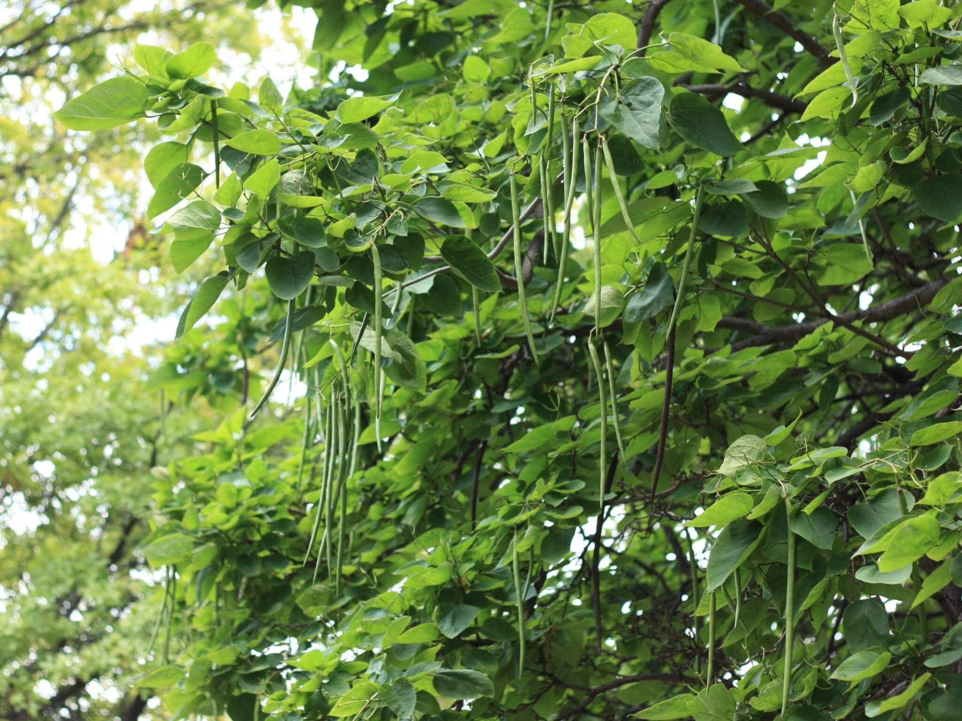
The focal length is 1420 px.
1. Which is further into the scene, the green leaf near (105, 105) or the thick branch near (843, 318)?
I'd go with the thick branch.
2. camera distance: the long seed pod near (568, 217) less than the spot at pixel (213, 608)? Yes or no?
yes
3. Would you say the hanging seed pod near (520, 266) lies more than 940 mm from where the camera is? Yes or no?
yes
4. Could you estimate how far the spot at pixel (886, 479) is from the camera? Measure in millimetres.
The depth is 1892 mm.
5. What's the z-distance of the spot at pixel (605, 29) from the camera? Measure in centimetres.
The depth is 196.4 cm.
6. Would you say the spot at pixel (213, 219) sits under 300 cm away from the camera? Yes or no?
yes
